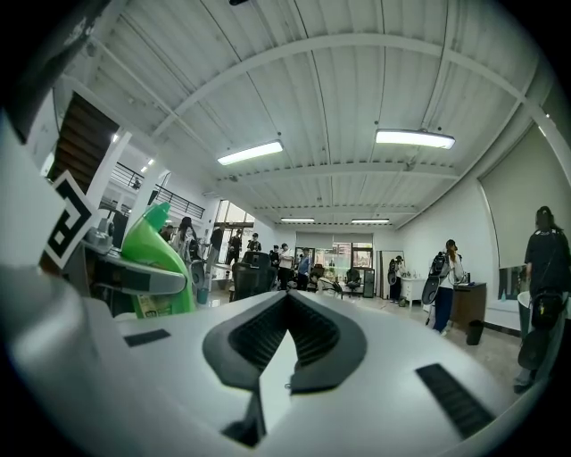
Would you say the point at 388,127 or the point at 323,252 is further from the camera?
the point at 323,252

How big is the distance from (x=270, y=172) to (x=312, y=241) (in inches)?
132.34

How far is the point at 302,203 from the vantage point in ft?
13.705

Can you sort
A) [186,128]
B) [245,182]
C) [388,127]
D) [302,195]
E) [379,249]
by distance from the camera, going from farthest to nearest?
[379,249] → [302,195] → [245,182] → [186,128] → [388,127]

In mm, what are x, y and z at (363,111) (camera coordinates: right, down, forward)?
(971, -1446, 1255)

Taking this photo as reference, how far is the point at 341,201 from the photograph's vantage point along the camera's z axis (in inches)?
143.26

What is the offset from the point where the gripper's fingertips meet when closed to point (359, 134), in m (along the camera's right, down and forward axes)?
(1.075, -1.382, 1.494)

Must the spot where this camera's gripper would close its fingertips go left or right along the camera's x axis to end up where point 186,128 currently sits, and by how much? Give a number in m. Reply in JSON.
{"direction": "left", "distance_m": 1.723}

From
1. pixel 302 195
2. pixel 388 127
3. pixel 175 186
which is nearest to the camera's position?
pixel 388 127

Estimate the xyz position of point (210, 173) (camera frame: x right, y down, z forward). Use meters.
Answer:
(-1.931, -1.304, 3.000)

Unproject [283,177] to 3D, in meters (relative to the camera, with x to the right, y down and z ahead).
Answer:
(-0.071, -0.974, 2.627)

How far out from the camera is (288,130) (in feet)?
5.813

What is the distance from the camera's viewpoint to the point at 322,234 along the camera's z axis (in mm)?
5209

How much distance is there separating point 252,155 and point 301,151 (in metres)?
0.842

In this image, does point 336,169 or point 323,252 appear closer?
point 336,169

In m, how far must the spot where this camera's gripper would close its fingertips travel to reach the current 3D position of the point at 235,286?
1.604

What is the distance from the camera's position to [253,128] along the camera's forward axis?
1750 mm

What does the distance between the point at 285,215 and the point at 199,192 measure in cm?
538.1

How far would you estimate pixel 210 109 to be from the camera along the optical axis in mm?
1396

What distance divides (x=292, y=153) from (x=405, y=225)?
461.8 cm

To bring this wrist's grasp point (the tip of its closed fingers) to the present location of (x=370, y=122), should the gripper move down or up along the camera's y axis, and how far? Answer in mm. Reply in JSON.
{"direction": "up", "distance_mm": 1440}

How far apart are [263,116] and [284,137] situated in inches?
17.92

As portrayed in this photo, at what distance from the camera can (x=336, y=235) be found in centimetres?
506.5

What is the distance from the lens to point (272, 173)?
273.0 cm

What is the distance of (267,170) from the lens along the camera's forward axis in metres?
2.787

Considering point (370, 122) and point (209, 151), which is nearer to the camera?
point (370, 122)

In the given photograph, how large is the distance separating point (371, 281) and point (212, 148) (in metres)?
6.038
